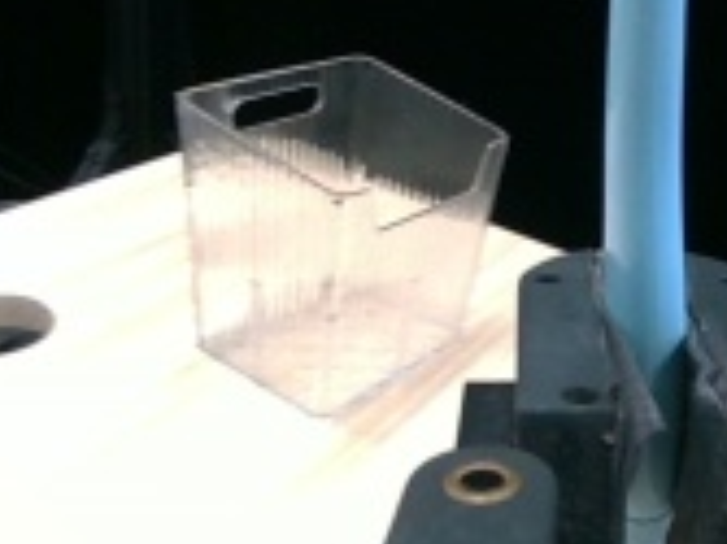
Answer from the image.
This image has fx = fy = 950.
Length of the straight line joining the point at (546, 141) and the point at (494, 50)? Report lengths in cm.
12.4 cm
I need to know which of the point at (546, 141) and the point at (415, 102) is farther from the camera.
the point at (546, 141)
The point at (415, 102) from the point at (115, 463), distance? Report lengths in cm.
19.6 cm
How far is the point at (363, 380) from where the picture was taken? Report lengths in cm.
40.1 cm
